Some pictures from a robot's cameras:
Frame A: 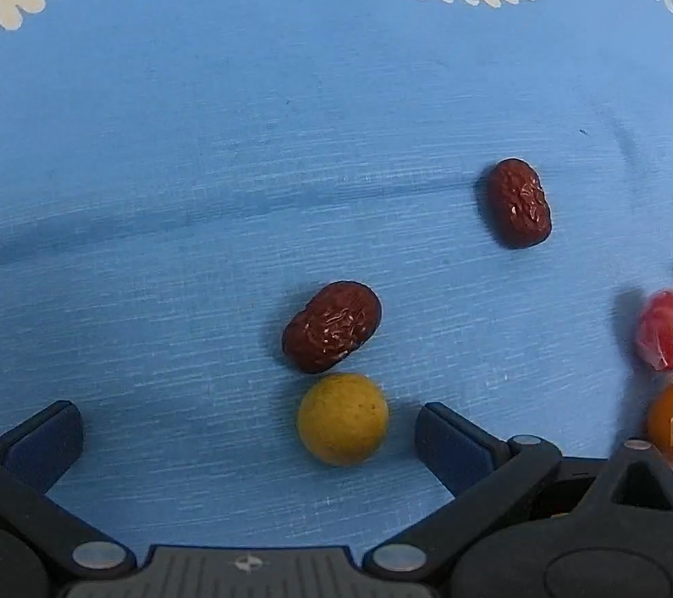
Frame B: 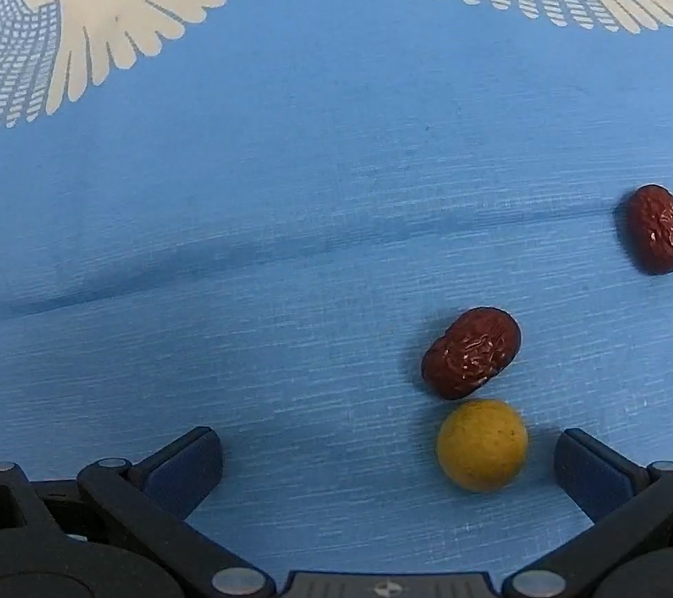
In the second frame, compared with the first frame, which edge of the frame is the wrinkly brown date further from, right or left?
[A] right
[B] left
[B]

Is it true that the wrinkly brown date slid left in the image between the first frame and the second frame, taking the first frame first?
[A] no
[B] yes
[A]

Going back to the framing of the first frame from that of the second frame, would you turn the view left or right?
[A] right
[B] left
[A]

